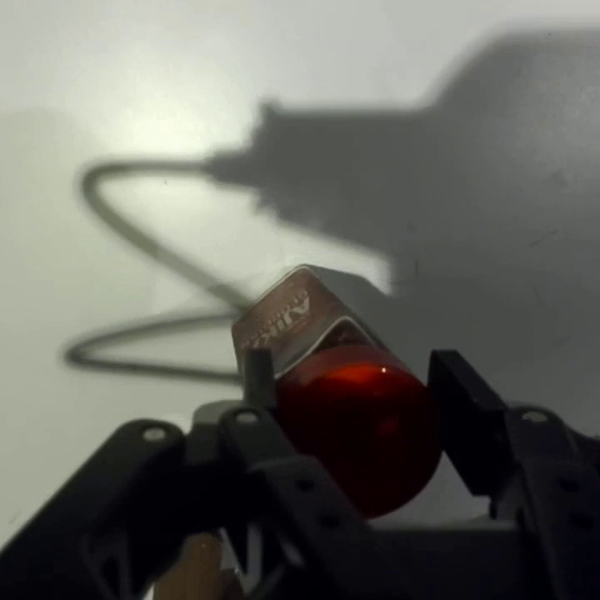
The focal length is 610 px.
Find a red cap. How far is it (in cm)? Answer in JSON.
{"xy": [357, 411], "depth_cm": 15.2}
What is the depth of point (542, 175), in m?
0.243
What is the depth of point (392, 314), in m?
0.258
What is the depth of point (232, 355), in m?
0.265
